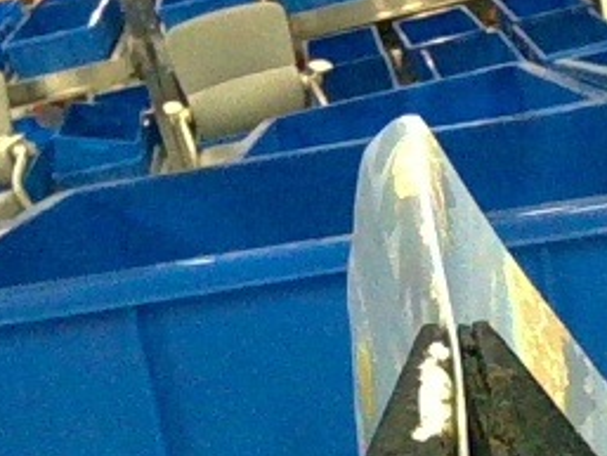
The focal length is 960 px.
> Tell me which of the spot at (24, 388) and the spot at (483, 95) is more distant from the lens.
The spot at (483, 95)
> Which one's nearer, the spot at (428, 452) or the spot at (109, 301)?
The spot at (428, 452)
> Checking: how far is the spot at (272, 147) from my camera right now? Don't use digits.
One hundred seven centimetres
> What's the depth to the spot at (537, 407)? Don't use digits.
Eight centimetres
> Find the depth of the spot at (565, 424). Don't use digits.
Eight centimetres
